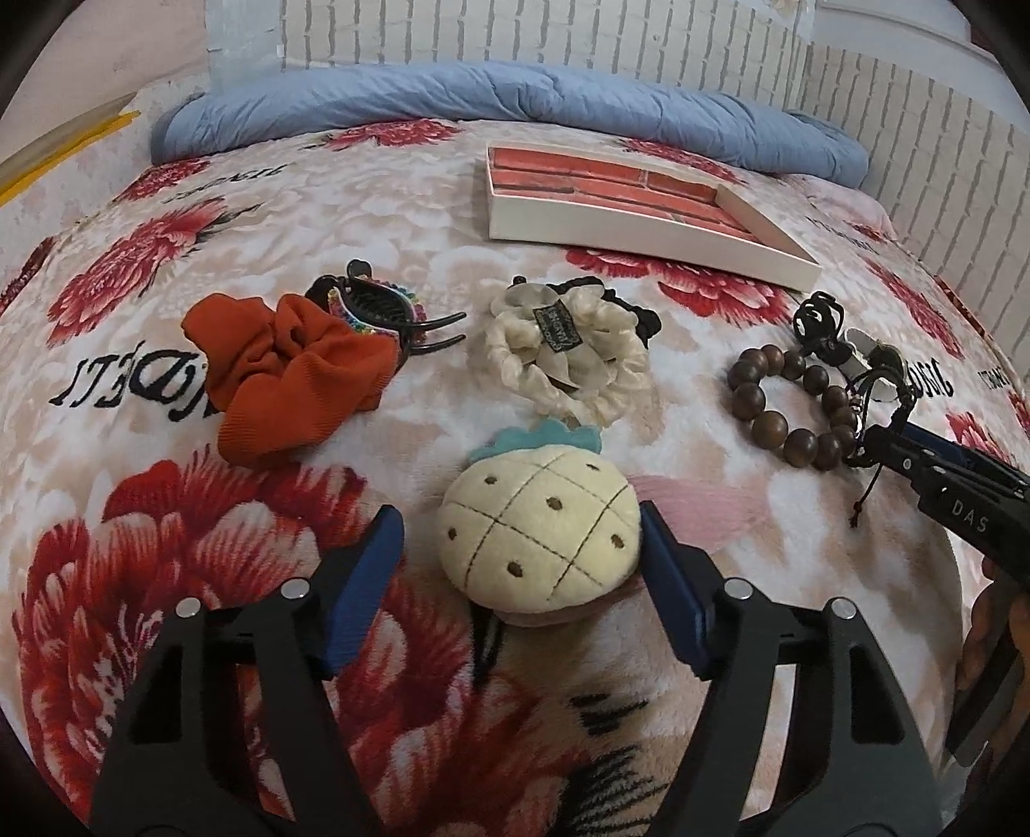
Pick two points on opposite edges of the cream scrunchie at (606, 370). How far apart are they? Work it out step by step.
Physical size: about 6.7 cm
Opposite edges: (486, 352), (647, 357)
Apparent size = sqrt((647 - 486)^2 + (357 - 352)^2) = 161 px
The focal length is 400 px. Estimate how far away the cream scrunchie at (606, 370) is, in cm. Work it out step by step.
Depth = focal length * physical size / apparent size = 400 * 6.7 / 161 = 16.6 cm
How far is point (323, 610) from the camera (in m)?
0.069
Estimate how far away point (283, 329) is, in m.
0.147
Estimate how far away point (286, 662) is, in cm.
5.2
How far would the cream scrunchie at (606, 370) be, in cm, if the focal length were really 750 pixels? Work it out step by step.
Depth = focal length * physical size / apparent size = 750 * 6.7 / 161 = 31.2 cm
